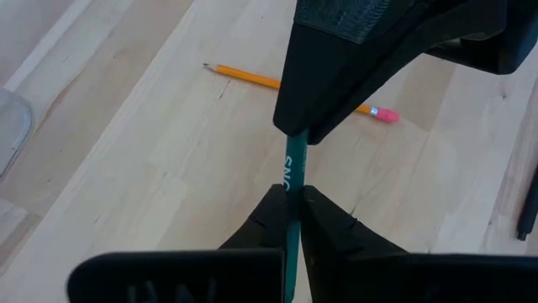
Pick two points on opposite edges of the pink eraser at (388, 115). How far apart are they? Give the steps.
Real span ≈ 2.3 cm
Opposite edges: (377, 112), (398, 119)
Span in pixels = sqrt((398 - 377)^2 + (119 - 112)^2) = 22 px
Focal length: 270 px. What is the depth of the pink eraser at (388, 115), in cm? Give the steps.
Depth = focal length * real span / span in pixels = 270 * 2.3 / 22 = 28.2 cm
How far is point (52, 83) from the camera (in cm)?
24.7
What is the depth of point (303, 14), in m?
0.076
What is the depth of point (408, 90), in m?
0.294
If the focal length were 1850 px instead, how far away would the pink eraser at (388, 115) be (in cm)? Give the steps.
Depth = focal length * real span / span in pixels = 1850 * 2.3 / 22 = 193.4 cm
